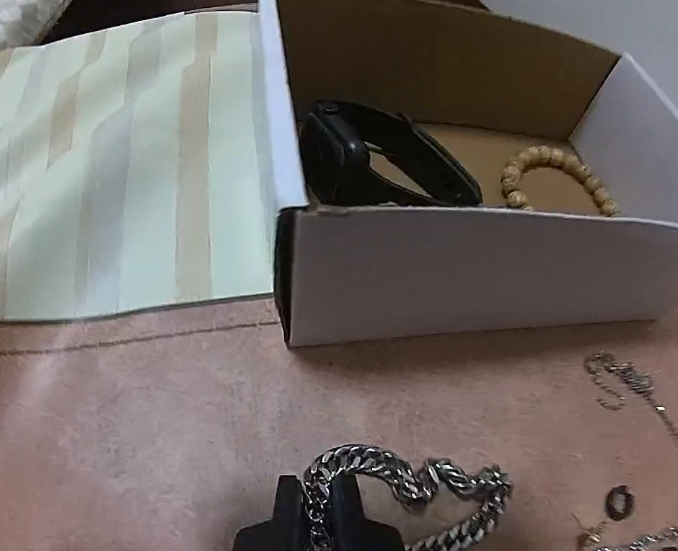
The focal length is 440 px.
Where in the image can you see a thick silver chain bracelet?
(444, 496)

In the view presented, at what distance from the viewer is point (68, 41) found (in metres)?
0.256

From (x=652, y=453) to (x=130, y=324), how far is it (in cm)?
21.4

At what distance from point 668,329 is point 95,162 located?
0.901ft

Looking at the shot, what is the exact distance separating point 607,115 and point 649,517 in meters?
0.197

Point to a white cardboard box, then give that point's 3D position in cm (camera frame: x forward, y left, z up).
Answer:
[491,272], at (11.9, -4.2, 0.2)

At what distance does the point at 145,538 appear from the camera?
107 mm

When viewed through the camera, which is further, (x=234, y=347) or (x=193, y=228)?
(x=193, y=228)

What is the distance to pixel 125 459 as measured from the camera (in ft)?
0.390

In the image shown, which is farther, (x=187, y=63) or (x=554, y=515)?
(x=187, y=63)

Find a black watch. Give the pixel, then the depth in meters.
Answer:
(383,153), 0.196 meters

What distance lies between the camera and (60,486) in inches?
4.33

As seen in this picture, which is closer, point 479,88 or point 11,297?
point 11,297

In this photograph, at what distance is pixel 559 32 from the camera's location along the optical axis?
17.1 cm

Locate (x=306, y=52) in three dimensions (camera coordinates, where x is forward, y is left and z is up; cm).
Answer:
(17.3, 1.2, 9.7)

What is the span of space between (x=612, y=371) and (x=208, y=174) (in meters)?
0.188

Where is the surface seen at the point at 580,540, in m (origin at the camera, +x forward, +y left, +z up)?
(0.121, -0.090, -0.089)

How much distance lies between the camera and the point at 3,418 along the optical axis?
0.115 m

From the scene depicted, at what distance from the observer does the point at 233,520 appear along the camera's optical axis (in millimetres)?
114

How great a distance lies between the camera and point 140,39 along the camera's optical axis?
9.47 inches

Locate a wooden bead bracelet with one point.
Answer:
[556,179]
